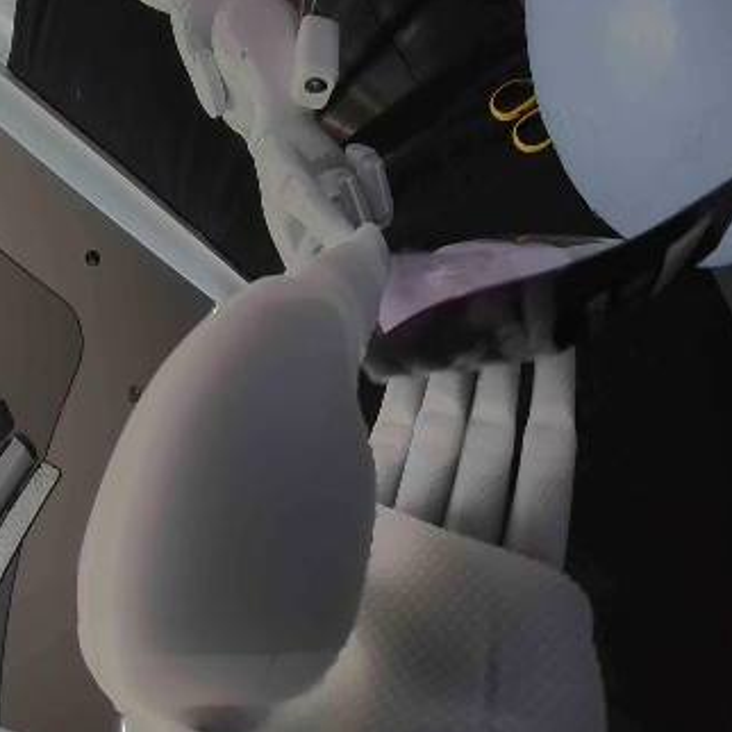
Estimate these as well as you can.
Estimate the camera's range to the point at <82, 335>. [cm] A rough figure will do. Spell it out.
ninety-four centimetres
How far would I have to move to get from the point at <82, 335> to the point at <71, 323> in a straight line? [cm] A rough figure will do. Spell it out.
seven centimetres
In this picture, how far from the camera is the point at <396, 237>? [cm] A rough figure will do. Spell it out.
one hundred five centimetres
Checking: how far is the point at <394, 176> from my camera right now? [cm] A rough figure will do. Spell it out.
one hundred fourteen centimetres
